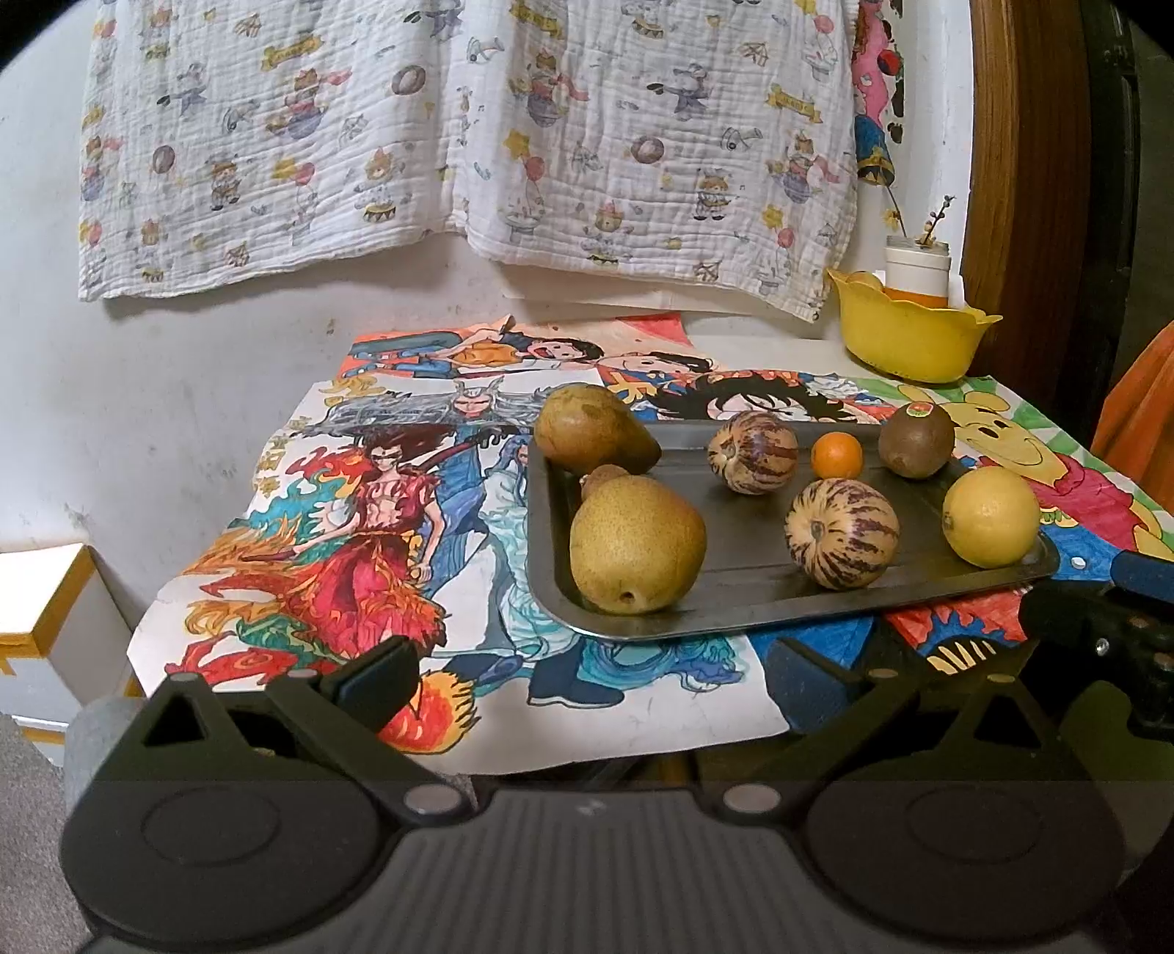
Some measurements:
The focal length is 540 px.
Panning which way, right or left, would bring the small orange fruit near (837, 455) through the centre of the view before it exits? Answer: right
A list of the two items meant to run from right to left was accidentally written left to right. Which item heads that mistaken list, the tan pear-shaped fruit near (637, 538) or the striped round fruit near (841, 528)? Answer: the tan pear-shaped fruit
If the arm drove the camera straight at either of the small orange fruit near (837, 455) or the striped round fruit near (841, 528) at the same speed, which would leave less time to stop before impact? Answer: the striped round fruit
If an editor dragged the two together until they overlapped, respecting occlusion by depth, which of the small orange fruit near (837, 455) or the tan pear-shaped fruit near (637, 538) would get covered? Answer: the small orange fruit
In Hebrew reading order, which of the tan pear-shaped fruit near (637, 538) or the striped round fruit near (841, 528) would be read first? Answer: the striped round fruit
